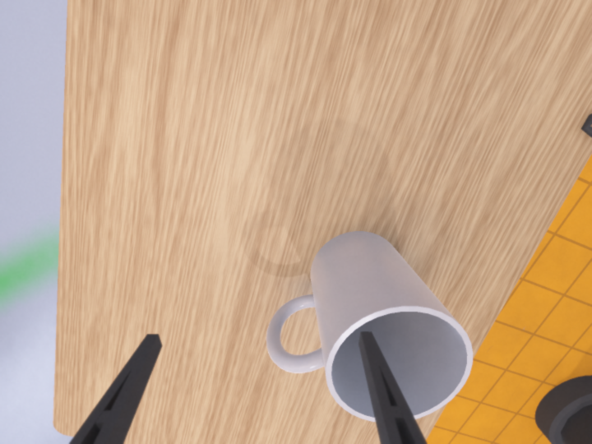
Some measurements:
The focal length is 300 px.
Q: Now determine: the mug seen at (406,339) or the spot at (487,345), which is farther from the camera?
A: the spot at (487,345)
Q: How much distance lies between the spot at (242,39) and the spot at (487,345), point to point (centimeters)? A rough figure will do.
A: around 34 centimeters
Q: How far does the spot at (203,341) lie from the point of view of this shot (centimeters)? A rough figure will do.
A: around 27 centimeters
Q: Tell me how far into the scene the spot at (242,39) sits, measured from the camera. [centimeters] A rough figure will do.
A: around 20 centimeters
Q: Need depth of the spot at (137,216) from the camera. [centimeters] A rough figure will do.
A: around 23 centimeters
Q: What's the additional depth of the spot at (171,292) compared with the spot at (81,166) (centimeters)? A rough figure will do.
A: around 4 centimeters
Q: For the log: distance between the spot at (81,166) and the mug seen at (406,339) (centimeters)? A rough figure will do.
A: around 27 centimeters
